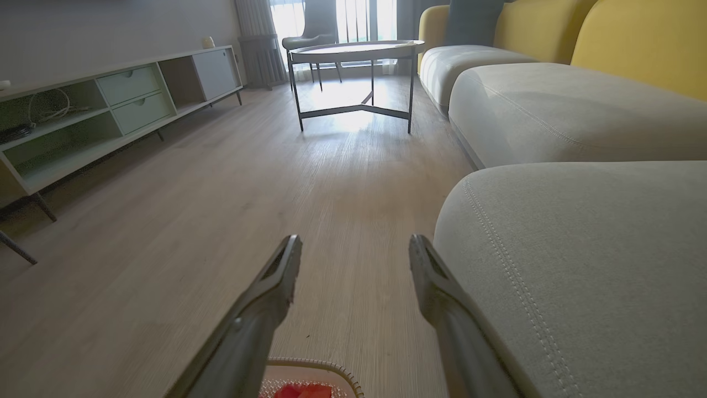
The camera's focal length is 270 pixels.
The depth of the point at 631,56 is 95 centimetres.
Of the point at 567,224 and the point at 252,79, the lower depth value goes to the point at 567,224.
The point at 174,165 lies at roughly 146 centimetres from the camera.
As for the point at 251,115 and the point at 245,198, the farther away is the point at 251,115.
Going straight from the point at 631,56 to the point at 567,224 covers 114 centimetres.
